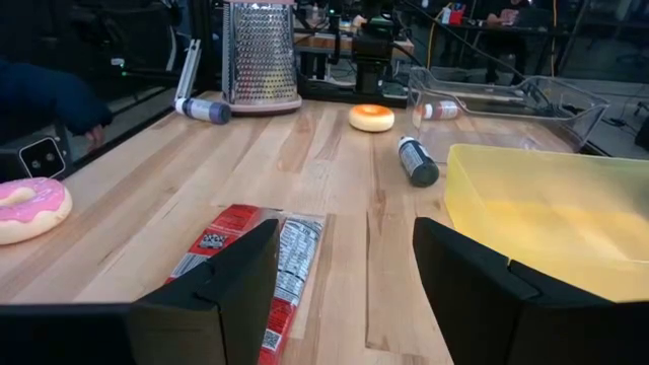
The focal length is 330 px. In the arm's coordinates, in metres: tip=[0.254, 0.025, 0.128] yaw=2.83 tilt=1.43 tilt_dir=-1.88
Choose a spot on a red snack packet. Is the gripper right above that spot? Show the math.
Red snack packet: pixel (295, 260)
Going straight down, the gripper lands: below the image
Offset right in the image ≈ -0.033 m
Offset up in the image ≈ 0.130 m
Image right, in the arm's axes = (cos(yaw), sin(yaw)) = (cos(2.83), sin(2.83)) = (-0.952, 0.307)
Image up, in the arm's axes = (-sin(yaw), cos(yaw)) = (-0.307, -0.952)
Move = offset right × image right + offset up × image up = -0.033 × (-0.952, 0.307) + 0.130 × (-0.307, -0.952) = (-0.008, -0.134) m
Goal = tip + move = (0.254, 0.025) + (-0.008, -0.134) = (0.246, -0.109) m
Length of the move = √((-0.008)² + (-0.134)²) = 0.134 m
Lined up (within 0.02 m)? 0.134 ≥ 0.02, so no
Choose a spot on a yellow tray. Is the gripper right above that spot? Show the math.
Yellow tray: pixel (548, 217)
Going straight down, the gripper lands: below the image
Offset right in the image ≈ 0.252 m
Offset up in the image ≈ 0.226 m
Image right, in the arm's axes = (cos(yaw), sin(yaw)) = (cos(2.83), sin(2.83)) = (-0.952, 0.307)
Image up, in the arm's axes = (-sin(yaw), cos(yaw)) = (-0.307, -0.952)
Move = offset right × image right + offset up × image up = 0.252 × (-0.952, 0.307) + 0.226 × (-0.307, -0.952) = (-0.309, -0.138) m
Goal = tip + move = (0.254, 0.025) + (-0.309, -0.138) = (-0.055, -0.113) m
Length of the move = √((-0.309)² + (-0.138)²) = 0.338 m
Lined up (within 0.02 m)? 0.338 ≥ 0.02, so no
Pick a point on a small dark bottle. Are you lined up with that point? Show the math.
Small dark bottle: pixel (418, 163)
Going straight down, the gripper lands: below the image
Offset right in the image ≈ 0.109 m
Offset up in the image ≈ 0.287 m
Image right, in the arm's axes = (cos(yaw), sin(yaw)) = (cos(2.83), sin(2.83)) = (-0.952, 0.307)
Image up, in the arm's axes = (-sin(yaw), cos(yaw)) = (-0.307, -0.952)
Move = offset right × image right + offset up × image up = 0.109 × (-0.952, 0.307) + 0.287 × (-0.307, -0.952) = (-0.192, -0.240) m
Goal = tip + move = (0.254, 0.025) + (-0.192, -0.240) = (0.062, -0.215) m
Length of the move = √((-0.192)² + (-0.240)²) = 0.307 m
Lined up (within 0.02 m)? 0.307 ≥ 0.02, so no
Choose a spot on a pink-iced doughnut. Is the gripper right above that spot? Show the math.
Pink-iced doughnut: pixel (30, 207)
Going straight down, the gripper lands: below the image
Offset right in the image ≈ -0.275 m
Offset up in the image ≈ 0.159 m
Image right, in the arm's axes = (cos(yaw), sin(yaw)) = (cos(2.83), sin(2.83)) = (-0.952, 0.307)
Image up, in the arm's axes = (-sin(yaw), cos(yaw)) = (-0.307, -0.952)
Move = offset right × image right + offset up × image up = -0.275 × (-0.952, 0.307) + 0.159 × (-0.307, -0.952) = (0.213, -0.236) m
Goal = tip + move = (0.254, 0.025) + (0.213, -0.236) = (0.467, -0.211) m
Length of the move = √(0.213² + (-0.236)²) = 0.318 m
Lined up (within 0.02 m)? 0.318 ≥ 0.02, so no
